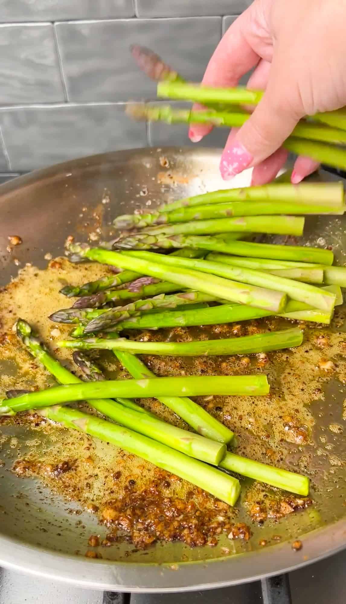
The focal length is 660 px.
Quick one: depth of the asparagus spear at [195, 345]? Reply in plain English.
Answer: Approximately 43.4 cm.
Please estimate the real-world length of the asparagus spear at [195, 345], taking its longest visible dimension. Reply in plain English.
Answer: My estimate is 16.0 cm.
